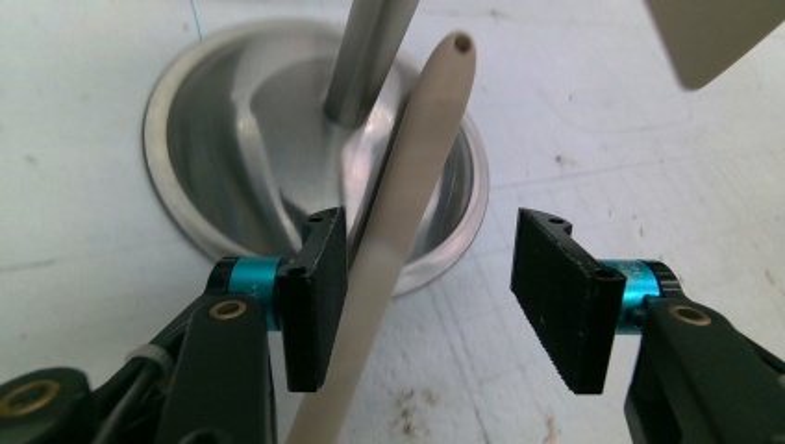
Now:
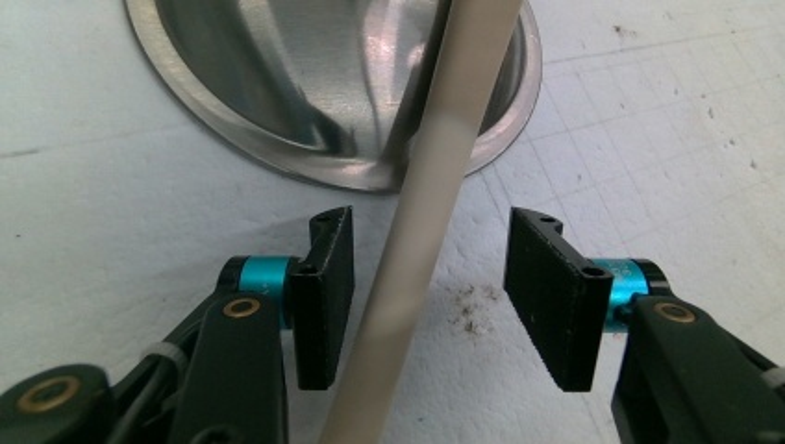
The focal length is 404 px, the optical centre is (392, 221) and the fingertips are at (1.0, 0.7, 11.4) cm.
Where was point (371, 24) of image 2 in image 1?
[344, 160]
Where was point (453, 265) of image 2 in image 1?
[397, 369]
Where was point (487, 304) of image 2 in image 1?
[426, 407]
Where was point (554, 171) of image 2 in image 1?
[496, 284]
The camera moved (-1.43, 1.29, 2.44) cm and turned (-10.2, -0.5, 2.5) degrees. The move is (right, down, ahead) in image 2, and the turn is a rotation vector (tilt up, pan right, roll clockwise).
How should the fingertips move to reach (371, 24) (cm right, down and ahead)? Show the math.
Match in image 1: (344, 160)
Lens distortion: small
With the camera's turn undone = (344, 160) rotated by (10.2, 0.5, -2.5) degrees = (341, 86)
Disparity in y = 86 - 24 = 62 px
Pixels from centre = 86 - 221 = -135 px
Depth = (focal length * move down - pixels from centre * move ahead) / disparity = (404 * 1.29 - (-135) * 2.44) / 62 = (521.16 - (-329.4)) / 62 = 850.56 / 62 = 13.7 cm
Right of the camera = (x - centre x) * depth / focal length = (371 - 392) * 13.7 / 404 = -0.7 cm
Down from the camera = (y - centre y) * depth / focal length = (24 - 221) * 13.7 / 404 = -6.7 cm
Offset = (right, down, depth) - fingertips = (-0.7, -6.7, 13.7) - (1.0, 0.7, 11.4) = (-1.7, -7.4, 2.3) cm
Would the fingertips close on that exact spot? no
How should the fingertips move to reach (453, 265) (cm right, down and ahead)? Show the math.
Match in image 1: (397, 369)
Lens distortion: small
With the camera's turn undone = (397, 369) rotated by (10.2, 0.5, -2.5) degrees = (405, 291)
Disparity in x = 405 - 453 = -48 px
Pixels from centre = 405 - 392 = 13 px
Depth = (focal length * move right - pixels from centre * move ahead) / disparity = (404 * (-1.43) - 13 * 2.44) / (-48) = (-577.72 - 31.72) / (-48) = -609.44 / (-48) = 12.7 cm
Right of the camera = (x - centre x) * depth / focal length = (453 - 392) * 12.7 / 404 = 1.9 cm
Down from the camera = (y - centre y) * depth / focal length = (265 - 221) * 12.7 / 404 = 1.4 cm
Offset = (right, down, depth) - fingertips = (1.9, 1.4, 12.7) - (1.0, 0.7, 11.4) = (0.9, 0.7, 1.3) cm
Would the fingertips close on that exact spot? maybe
